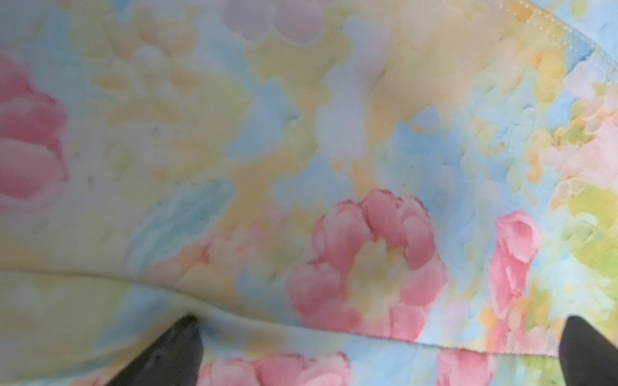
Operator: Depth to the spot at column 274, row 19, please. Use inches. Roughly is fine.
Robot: Approx. 4 in.
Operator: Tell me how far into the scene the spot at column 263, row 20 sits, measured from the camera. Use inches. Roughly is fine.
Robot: Approx. 4 in.
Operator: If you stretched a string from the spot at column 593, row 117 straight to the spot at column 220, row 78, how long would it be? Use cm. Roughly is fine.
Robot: Approx. 13 cm.
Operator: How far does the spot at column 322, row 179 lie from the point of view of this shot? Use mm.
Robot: Approx. 109 mm.
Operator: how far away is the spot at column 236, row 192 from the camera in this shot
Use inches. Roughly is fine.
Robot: Approx. 4 in.
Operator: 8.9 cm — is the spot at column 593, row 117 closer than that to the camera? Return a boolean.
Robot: False
